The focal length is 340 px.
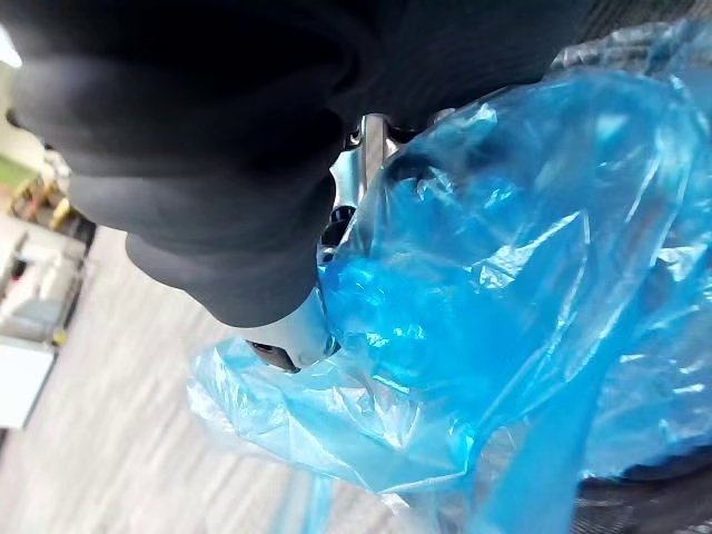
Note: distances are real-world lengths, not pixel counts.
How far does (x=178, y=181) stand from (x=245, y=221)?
1.8 centimetres

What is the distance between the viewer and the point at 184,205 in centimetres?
8.5

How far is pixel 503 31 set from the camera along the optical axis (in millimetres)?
105

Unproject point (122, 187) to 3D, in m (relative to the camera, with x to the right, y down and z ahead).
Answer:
(-0.049, -0.020, 0.073)

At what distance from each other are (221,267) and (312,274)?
0.094ft

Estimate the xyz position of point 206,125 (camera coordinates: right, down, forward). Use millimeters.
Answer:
(-29, -32, 70)

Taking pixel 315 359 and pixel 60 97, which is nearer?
pixel 60 97

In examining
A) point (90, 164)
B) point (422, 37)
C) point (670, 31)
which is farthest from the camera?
point (670, 31)

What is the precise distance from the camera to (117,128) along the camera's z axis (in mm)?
70

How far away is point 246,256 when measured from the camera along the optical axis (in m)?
0.09

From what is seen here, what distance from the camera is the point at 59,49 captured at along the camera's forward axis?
0.09 m

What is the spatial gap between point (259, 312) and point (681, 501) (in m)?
0.16

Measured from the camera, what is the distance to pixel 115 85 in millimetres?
62

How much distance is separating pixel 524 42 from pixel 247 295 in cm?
12.2

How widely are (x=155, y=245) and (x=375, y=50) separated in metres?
0.08

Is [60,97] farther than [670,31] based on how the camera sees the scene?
No

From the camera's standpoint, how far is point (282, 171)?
0.224ft

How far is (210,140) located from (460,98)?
0.13 m

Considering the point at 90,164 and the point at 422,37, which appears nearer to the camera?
the point at 90,164

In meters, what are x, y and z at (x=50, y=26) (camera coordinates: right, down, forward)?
(-0.064, -0.055, 0.071)

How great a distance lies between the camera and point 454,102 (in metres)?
0.16

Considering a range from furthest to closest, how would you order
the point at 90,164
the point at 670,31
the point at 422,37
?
the point at 670,31
the point at 422,37
the point at 90,164

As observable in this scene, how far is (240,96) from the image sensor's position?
0.06 m
